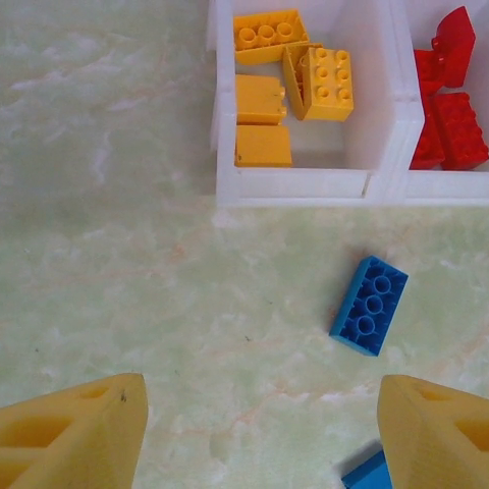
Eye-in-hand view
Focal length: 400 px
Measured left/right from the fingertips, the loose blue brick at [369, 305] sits 8cm right.
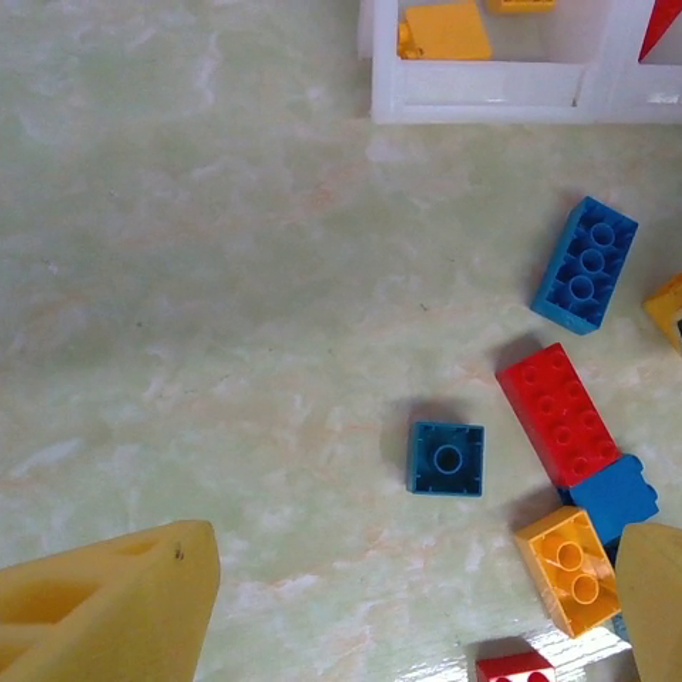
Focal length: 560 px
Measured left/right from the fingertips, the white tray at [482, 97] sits 3cm right.
